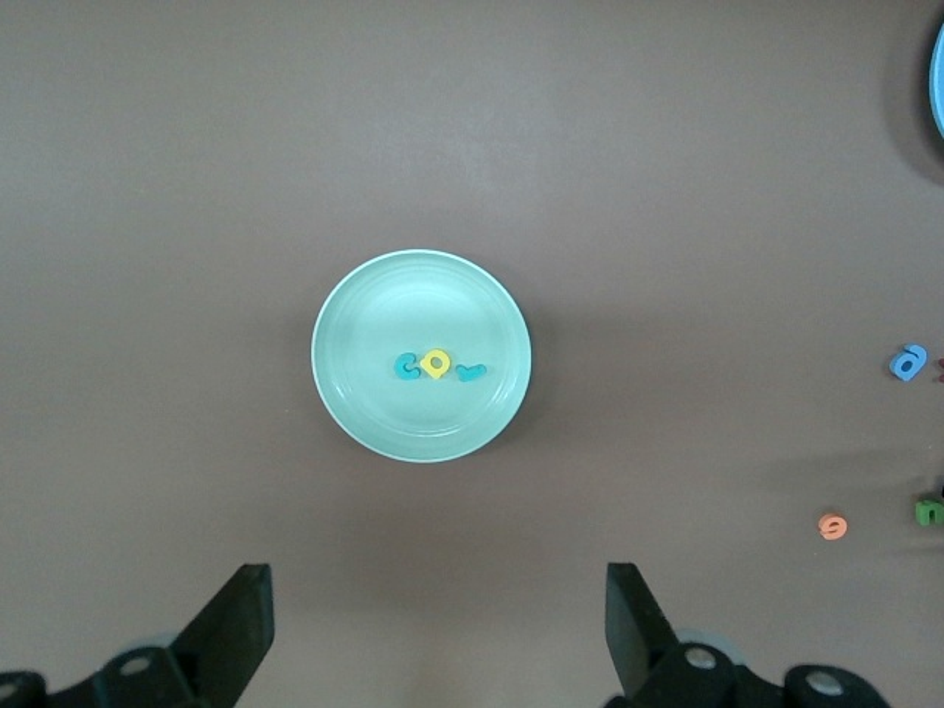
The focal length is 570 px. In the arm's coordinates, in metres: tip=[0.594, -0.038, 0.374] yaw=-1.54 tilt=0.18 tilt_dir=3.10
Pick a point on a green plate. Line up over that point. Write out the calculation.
Green plate: pixel (415, 406)
Where the gripper would land: (469, 319)
Gap right in the image ~ -0.054 m
Gap up in the image ~ -0.081 m
Image right, in the arm's axes = (cos(yaw), sin(yaw)) = (cos(-1.54), sin(-1.54)) = (0.031, -1.000)
Image up, in the arm's axes = (-sin(yaw), cos(yaw)) = (1.000, 0.031)
Move = gap right * image right + gap up * image up = -0.054 * (0.031, -1.000) + (-0.081) * (1.000, 0.031) = (-0.083, 0.051) m
Target = tip + move = (0.594, -0.038) + (-0.083, 0.051) = (0.511, 0.013) m
Length of the move = sqrt((-0.083)**2 + 0.051**2) = 0.097 m
Lined up before moving (within 0.02 m)? 0.097 >= 0.02, so no
